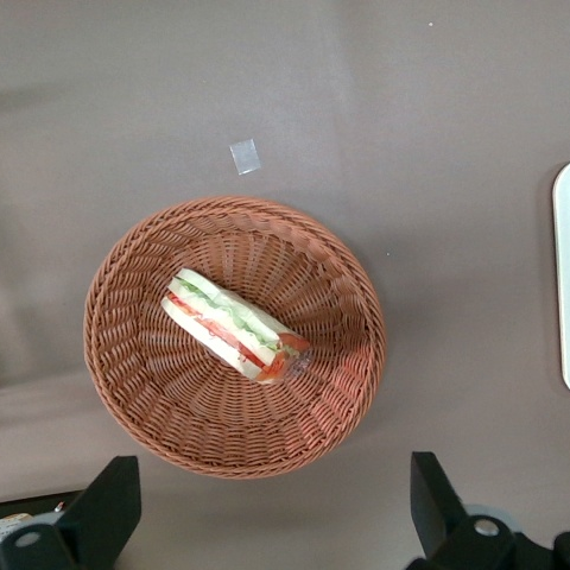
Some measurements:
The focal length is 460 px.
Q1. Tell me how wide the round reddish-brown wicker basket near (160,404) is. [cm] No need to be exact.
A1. approx. 29 centimeters

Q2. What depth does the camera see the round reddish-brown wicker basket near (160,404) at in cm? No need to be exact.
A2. approx. 50 centimeters

